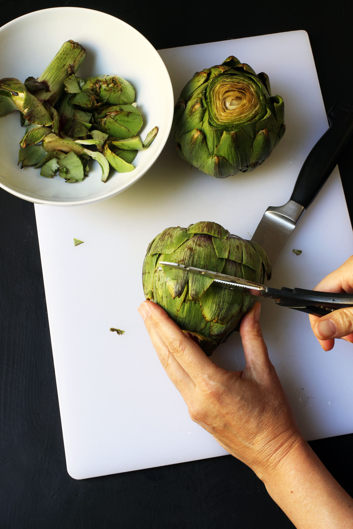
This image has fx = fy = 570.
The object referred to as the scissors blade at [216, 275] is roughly 8 cm long.
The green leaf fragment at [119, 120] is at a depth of 52 cm.
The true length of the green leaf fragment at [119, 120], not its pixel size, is 4 cm.
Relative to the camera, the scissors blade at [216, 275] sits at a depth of 44 cm.
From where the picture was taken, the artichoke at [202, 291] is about 45 cm away.
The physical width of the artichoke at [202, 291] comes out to 10 cm.
